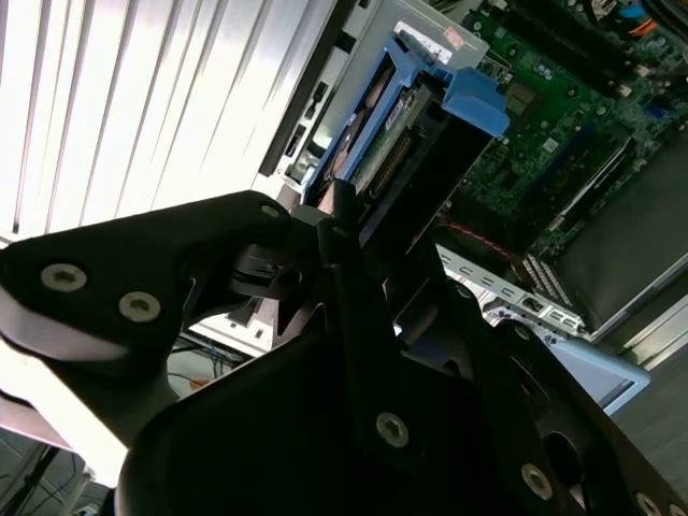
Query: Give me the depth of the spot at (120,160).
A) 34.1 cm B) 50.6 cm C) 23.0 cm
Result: B)
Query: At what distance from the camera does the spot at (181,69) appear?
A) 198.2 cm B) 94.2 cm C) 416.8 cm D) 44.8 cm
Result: D)
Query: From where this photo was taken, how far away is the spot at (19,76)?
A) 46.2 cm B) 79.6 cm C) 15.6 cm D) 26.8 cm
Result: A)
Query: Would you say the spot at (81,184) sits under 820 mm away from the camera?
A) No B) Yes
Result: B)
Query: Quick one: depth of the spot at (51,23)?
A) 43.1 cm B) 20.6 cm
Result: A)
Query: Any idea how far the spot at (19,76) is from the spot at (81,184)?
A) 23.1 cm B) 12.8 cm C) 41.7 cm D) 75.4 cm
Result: B)
